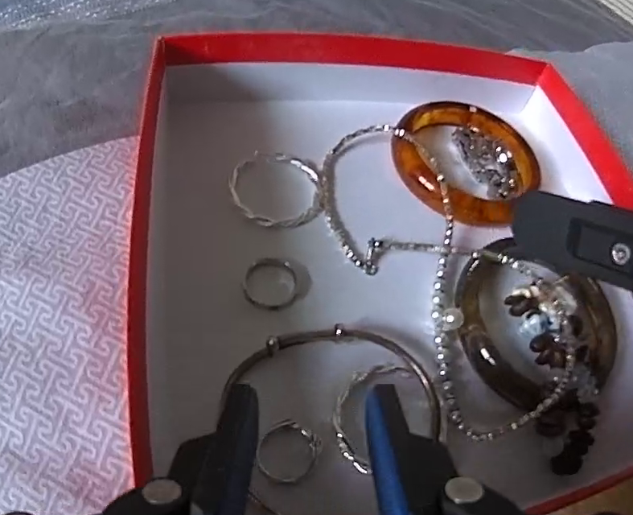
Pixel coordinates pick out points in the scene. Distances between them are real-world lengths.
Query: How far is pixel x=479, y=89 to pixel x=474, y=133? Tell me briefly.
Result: About 3.1 centimeters apart.
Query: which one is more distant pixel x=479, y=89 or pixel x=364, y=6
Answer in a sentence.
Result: It's pixel x=364, y=6.
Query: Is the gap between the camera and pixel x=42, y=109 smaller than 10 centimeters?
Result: No.
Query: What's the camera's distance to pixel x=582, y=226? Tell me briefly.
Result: 11.4 centimeters.
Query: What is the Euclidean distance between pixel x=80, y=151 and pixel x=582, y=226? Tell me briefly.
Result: Just about 19.7 centimeters.
